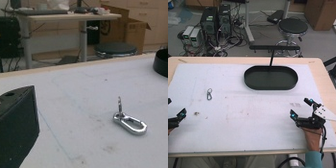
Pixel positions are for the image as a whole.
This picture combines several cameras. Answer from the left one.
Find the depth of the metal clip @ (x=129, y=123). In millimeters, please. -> ~264 millimeters
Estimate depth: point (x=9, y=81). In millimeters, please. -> ~398 millimeters
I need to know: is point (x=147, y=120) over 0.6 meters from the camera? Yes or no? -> No
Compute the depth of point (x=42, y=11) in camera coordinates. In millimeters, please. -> ~1589 millimeters
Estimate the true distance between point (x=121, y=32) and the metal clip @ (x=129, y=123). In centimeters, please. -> ~229.3 centimeters
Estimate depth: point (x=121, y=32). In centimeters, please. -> ~242.4 centimeters
